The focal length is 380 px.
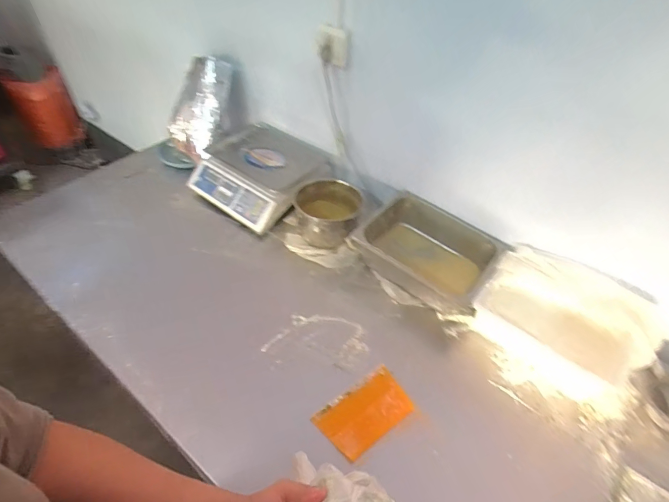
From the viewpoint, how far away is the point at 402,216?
3.627 ft

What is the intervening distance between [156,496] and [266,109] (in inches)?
45.39

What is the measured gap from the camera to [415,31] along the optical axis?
3.420ft

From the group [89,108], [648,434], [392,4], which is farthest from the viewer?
[89,108]

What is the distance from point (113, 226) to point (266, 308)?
0.52 meters

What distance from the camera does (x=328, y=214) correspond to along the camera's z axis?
1093mm

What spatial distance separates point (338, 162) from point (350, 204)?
0.458ft

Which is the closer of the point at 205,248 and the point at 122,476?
the point at 122,476

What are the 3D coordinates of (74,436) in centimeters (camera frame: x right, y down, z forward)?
(-27.5, 19.7, 40.7)

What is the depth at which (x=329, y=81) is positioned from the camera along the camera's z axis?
114.4cm

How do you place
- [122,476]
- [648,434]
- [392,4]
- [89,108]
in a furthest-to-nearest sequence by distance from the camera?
[89,108] → [392,4] → [648,434] → [122,476]

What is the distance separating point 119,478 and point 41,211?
1.09 meters

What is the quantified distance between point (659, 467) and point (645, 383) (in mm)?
154

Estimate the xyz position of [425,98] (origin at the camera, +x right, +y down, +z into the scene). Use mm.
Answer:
(291, -490, 1221)

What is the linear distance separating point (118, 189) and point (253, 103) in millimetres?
527

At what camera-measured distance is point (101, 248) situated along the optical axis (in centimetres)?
109.0

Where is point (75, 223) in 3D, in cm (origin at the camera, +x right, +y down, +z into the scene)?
(-75.7, -8.1, 112.0)

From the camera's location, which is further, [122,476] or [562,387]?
[562,387]

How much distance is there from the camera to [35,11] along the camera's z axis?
83.16 inches

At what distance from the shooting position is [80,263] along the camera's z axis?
1056mm

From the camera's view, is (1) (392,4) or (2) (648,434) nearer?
(2) (648,434)

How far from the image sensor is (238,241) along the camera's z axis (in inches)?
43.95

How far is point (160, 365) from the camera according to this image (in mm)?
860
